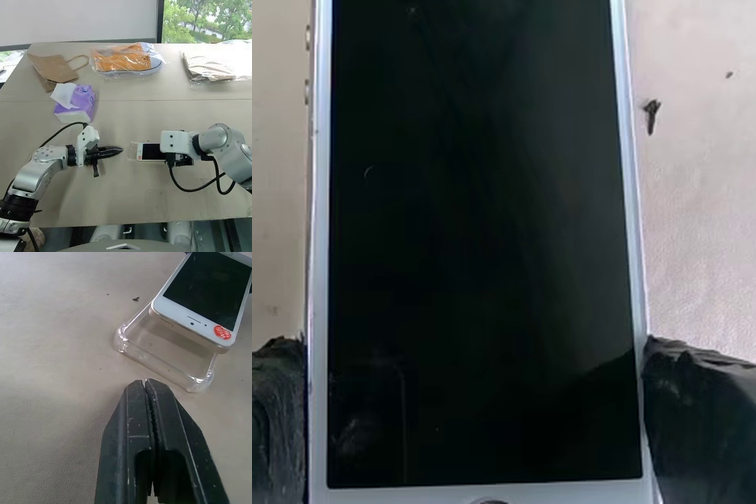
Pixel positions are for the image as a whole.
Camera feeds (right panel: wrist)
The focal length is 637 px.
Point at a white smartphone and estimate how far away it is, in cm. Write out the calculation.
Pixel: (475, 252)
Edges: (309, 264), (642, 264)
Size in pixels = 642 − 309 = 333 px
Real size ≈ 5.4 cm
Distance from the camera = focal length × real size ÷ size in pixels = 637 × 5.4 ÷ 333 = 10.3 cm
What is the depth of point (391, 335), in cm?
9.6
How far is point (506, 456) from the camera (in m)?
0.094
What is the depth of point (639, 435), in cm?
9.7
